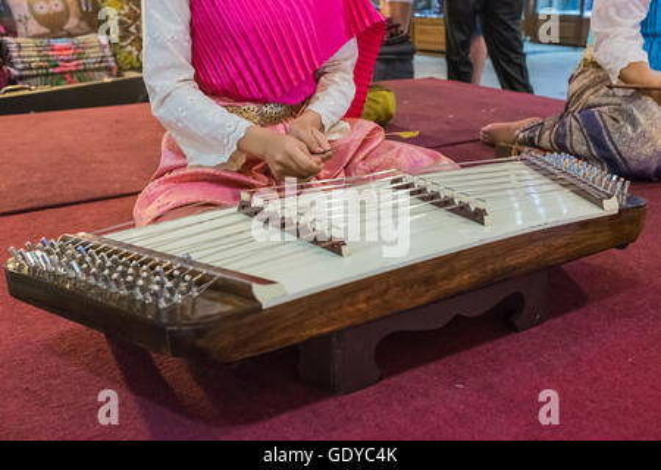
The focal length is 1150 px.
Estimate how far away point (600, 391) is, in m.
1.472
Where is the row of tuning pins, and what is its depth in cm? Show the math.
Position in the image: (109, 275)
Edge pixels: (9, 250), (196, 295)
Size in the image = √((196 - 9)² + (295 - 250)²) = 192 px
Physical size ≈ 22.9 cm
Depth = focal length × physical size / size in the image = 1150 × 22.9 / 192 = 137.2 cm
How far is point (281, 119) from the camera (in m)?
1.879
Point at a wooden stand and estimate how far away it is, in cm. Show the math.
Position in the image: (360, 341)
Edge pixels: (298, 370), (545, 285)
Size in the image = √((545 - 298)² + (370 - 285)²) = 261 px
Physical size ≈ 33.2 cm
Depth = focal length × physical size / size in the image = 1150 × 33.2 / 261 = 146.3 cm
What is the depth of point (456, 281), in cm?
145.9
